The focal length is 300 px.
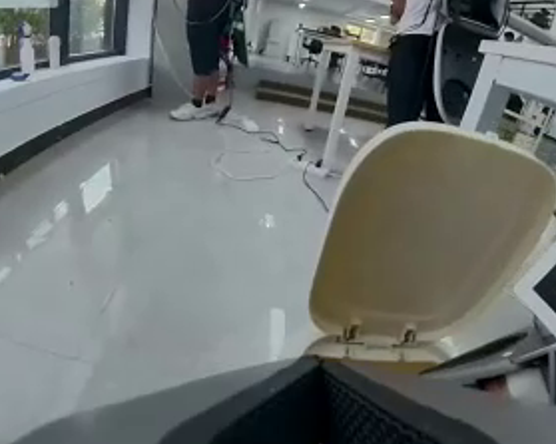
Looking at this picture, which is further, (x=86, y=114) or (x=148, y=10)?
(x=148, y=10)

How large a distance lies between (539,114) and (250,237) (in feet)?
15.088

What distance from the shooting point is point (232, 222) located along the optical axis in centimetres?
118.1

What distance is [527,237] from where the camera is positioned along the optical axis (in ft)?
0.694

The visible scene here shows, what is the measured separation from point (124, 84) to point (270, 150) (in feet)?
4.611

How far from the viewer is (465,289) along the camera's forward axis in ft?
0.858

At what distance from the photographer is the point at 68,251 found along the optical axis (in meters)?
0.893

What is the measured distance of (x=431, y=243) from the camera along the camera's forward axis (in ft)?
0.767

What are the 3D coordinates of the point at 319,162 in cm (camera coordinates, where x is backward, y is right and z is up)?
(-172.1, 24.1, 35.1)

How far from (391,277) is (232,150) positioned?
1673 millimetres

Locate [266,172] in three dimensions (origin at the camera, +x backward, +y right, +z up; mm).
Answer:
(-1618, -67, 270)

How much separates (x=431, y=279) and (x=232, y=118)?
2.390 meters

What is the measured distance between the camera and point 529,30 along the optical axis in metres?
2.813

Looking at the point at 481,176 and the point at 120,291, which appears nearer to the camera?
the point at 481,176

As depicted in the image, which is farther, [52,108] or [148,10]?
[148,10]

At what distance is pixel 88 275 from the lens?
829 millimetres

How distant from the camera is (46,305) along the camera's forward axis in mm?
708

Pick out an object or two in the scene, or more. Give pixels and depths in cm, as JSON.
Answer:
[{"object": "bin", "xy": [381, 351], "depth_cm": 30.2}]
